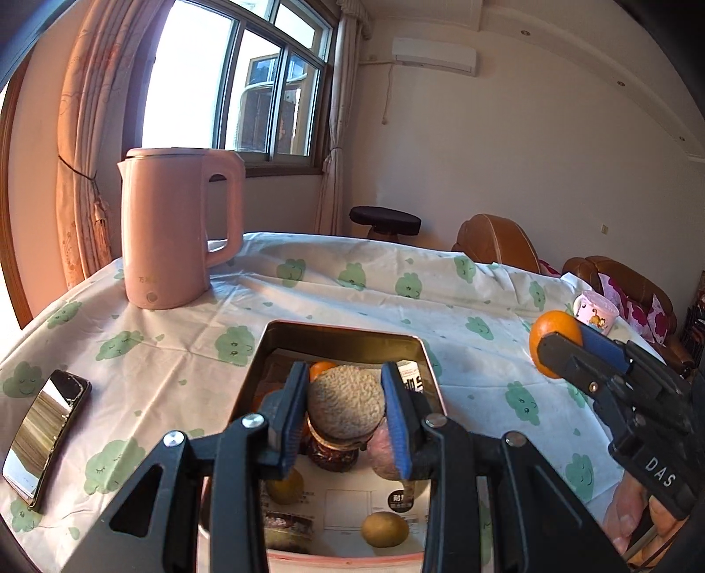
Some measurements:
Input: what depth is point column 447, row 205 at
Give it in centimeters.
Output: Around 227.2 cm
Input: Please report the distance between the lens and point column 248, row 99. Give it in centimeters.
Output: Around 123.9 cm
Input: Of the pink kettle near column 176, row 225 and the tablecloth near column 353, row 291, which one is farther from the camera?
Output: The tablecloth
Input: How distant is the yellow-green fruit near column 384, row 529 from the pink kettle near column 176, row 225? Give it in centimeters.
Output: Around 37.2 cm
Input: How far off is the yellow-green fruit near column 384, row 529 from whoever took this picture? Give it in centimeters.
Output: Around 11.3 cm
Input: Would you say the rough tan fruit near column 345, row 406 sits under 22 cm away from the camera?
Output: Yes
